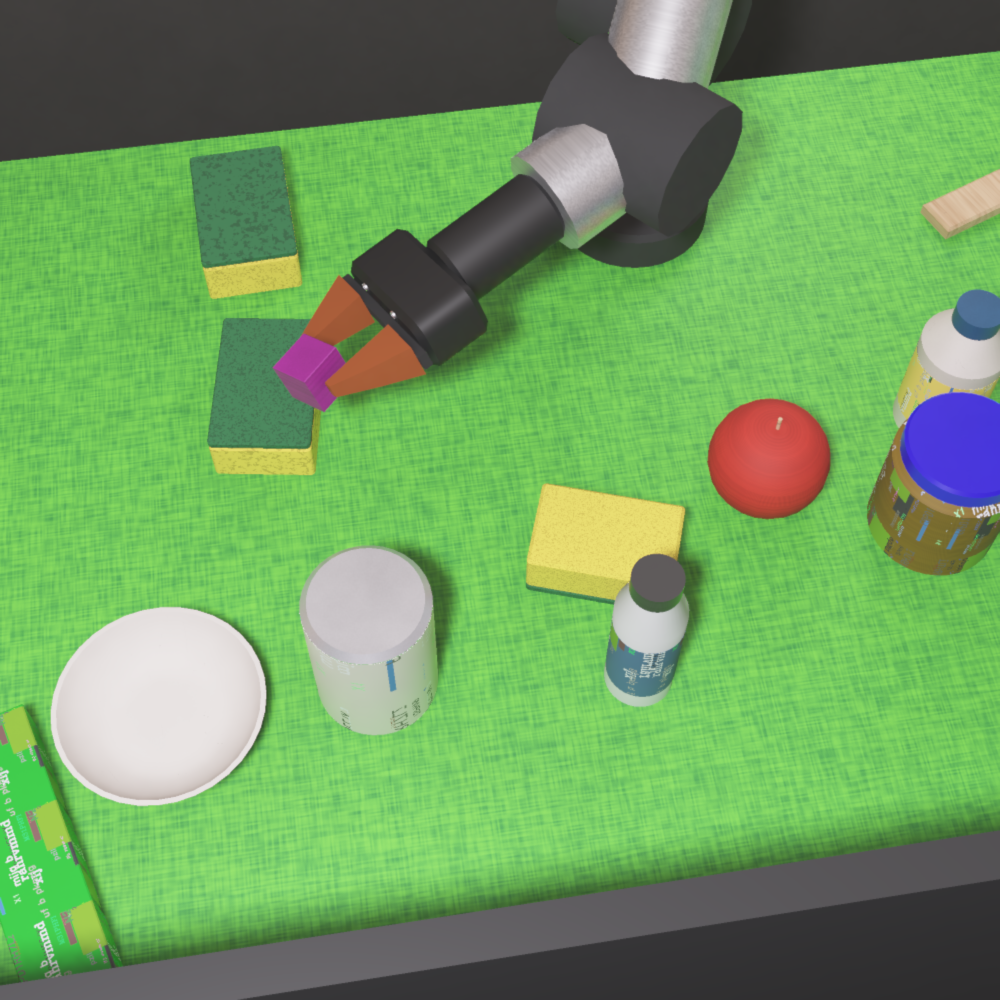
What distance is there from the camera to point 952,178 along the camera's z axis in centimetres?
114.8

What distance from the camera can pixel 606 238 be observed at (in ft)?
3.53

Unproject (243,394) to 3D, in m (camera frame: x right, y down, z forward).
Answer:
(-0.169, -0.069, 0.997)

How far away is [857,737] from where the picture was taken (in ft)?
3.01

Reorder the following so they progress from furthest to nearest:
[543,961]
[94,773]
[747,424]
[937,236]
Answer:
[937,236] → [747,424] → [94,773] → [543,961]

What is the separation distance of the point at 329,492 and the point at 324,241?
21.6 centimetres

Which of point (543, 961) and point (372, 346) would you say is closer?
point (543, 961)

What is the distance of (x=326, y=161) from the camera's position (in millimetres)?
1154

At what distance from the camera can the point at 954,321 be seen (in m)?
0.94

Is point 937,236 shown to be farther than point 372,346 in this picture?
Yes

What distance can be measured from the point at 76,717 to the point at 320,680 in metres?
0.15

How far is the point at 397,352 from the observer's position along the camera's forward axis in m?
0.84

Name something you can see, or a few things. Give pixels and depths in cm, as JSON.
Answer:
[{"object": "block", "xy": [309, 371], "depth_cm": 85.2}, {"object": "sponge", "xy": [596, 541], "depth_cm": 94.2}]

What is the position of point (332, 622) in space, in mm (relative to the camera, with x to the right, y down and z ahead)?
(-92, 67, 833)

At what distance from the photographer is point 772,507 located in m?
0.95

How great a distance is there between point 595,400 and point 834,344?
0.18 metres

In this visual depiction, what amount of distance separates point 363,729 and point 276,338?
11.01 inches

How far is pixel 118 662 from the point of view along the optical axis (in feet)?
3.04
